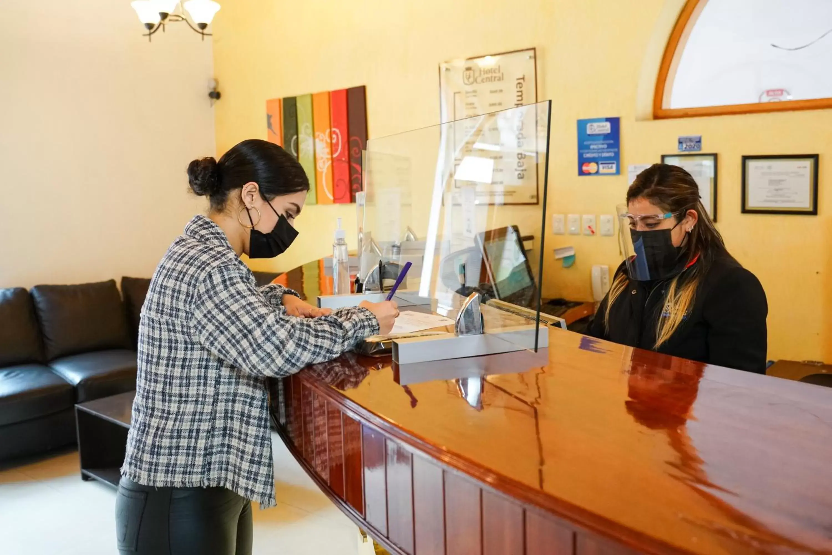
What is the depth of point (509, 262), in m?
1.757
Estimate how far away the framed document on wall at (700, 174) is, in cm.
339.3
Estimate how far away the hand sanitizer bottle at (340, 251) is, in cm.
273.6
